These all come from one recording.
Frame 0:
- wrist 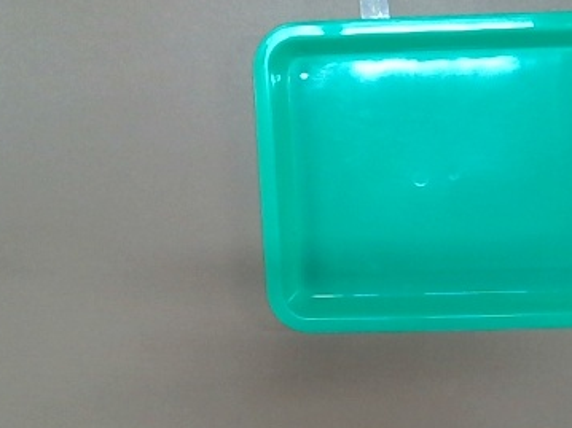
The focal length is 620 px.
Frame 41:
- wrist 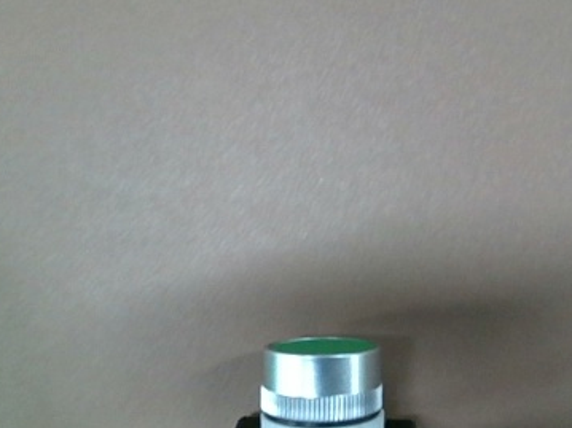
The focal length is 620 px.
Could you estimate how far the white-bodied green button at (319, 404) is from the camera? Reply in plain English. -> Its depth is about 127 millimeters.
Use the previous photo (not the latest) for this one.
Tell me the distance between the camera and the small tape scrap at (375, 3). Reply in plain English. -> Its depth is about 517 millimeters.
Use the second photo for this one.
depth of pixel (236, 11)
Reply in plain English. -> Approximately 162 millimeters.
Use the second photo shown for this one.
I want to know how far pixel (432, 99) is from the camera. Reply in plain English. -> The camera is 156 millimeters from pixel (432, 99).
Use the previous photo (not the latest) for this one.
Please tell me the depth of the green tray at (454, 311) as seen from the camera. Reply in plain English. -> 532 millimeters from the camera.
